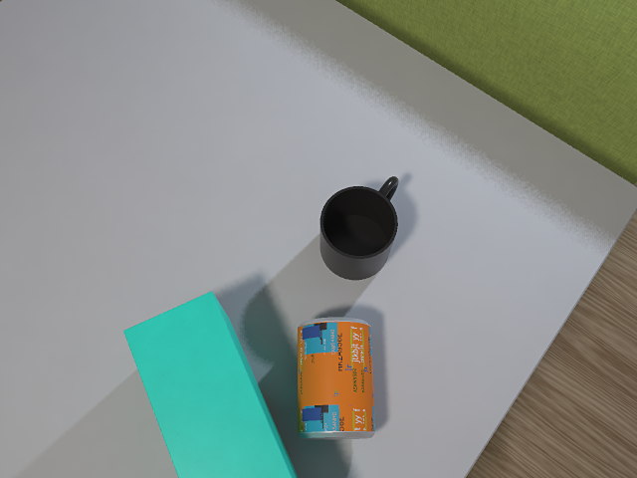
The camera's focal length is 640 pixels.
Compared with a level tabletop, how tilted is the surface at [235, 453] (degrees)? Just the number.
0
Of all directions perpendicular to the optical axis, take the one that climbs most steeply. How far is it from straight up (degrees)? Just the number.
71
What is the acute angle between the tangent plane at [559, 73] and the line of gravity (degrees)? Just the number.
0
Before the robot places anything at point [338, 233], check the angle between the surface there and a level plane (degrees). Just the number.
0
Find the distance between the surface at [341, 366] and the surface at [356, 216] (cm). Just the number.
19.1
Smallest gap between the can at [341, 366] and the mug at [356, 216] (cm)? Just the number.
5.6
